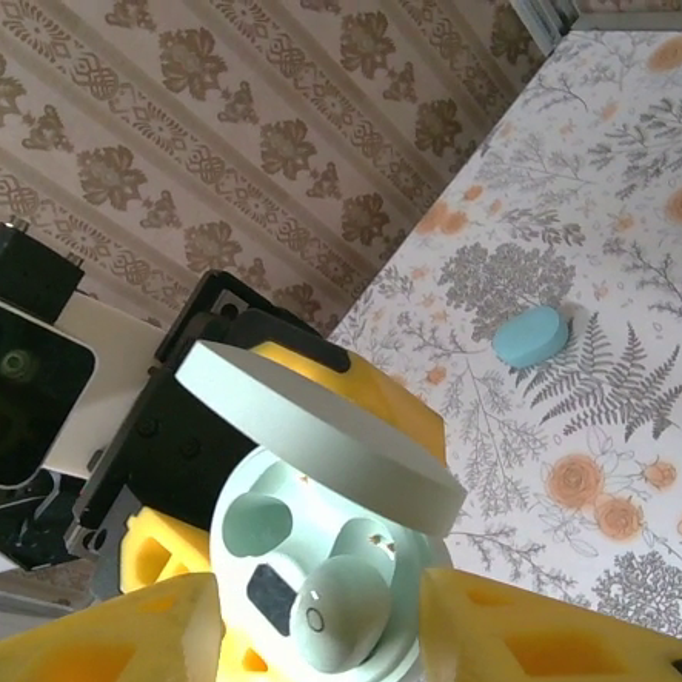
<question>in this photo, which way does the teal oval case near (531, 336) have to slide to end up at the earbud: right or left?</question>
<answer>Left.</answer>
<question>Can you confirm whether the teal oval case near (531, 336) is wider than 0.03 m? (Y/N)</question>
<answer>Y.</answer>
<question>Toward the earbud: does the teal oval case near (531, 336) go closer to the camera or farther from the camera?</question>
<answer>Closer.</answer>
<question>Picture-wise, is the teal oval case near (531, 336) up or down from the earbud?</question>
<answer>Up.</answer>
